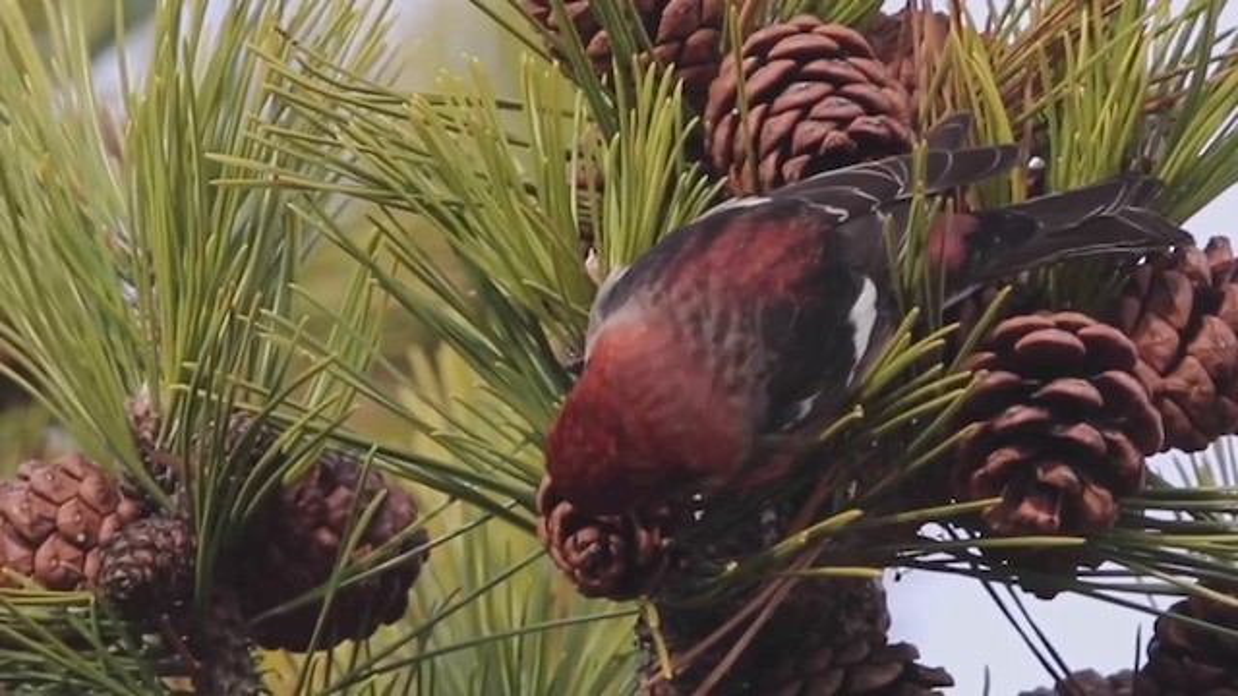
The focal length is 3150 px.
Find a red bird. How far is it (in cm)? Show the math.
Position in the image: (792, 318)
Edges: (548, 445), (1146, 178)
Size in the image = √((1146 − 548)² + (445 − 178)²) = 655 px
Actual size ≈ 14.1 cm
Distance from the camera = focal length × actual size ÷ size in the image = 3150 × 14.1 ÷ 655 = 67.8 cm
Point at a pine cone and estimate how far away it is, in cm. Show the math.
Position in the image: (1055, 426)
Edges: (1037, 532), (1076, 314)
Size in the image = √((1076 − 1037)² + (532 − 314)²) = 221 px
Actual size ≈ 4.7 cm
Distance from the camera = focal length × actual size ÷ size in the image = 3150 × 4.7 ÷ 221 = 67.0 cm
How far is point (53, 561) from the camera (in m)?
0.71
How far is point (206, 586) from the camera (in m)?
0.70
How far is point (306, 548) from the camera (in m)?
0.71
